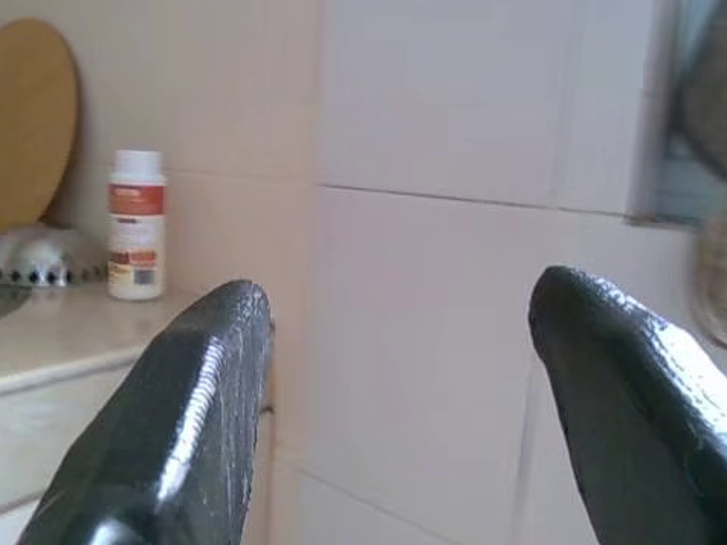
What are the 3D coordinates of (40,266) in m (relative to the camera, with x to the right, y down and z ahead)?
(-0.308, -0.006, 0.583)

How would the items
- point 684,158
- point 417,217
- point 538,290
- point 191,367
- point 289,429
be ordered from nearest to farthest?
point 191,367 < point 538,290 < point 684,158 < point 417,217 < point 289,429

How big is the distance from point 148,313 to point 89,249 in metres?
0.167

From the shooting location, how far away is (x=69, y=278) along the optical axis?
591 millimetres

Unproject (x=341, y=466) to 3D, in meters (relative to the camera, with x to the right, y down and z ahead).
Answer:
(-0.018, 0.156, 0.506)

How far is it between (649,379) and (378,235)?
401 mm

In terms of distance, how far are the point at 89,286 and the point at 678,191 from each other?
0.510m

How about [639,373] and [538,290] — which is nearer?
[639,373]

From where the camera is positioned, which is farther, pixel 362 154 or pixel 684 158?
pixel 362 154

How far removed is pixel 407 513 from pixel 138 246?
0.313 metres

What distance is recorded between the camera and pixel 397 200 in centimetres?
45.2

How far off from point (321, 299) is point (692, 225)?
0.896 feet

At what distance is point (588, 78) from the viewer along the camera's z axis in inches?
14.35

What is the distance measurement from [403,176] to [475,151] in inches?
2.32

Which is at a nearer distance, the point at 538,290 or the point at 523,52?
the point at 538,290

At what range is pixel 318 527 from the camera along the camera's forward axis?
1.735ft

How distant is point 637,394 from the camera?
67 millimetres

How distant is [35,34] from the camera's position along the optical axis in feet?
2.455

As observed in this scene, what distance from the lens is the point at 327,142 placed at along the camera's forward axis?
0.488 m

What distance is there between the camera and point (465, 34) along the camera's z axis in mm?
408

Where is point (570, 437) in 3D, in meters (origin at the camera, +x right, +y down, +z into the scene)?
(0.030, 0.024, 0.091)

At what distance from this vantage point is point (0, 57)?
773 mm

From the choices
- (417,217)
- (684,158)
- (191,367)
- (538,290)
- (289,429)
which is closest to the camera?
(191,367)
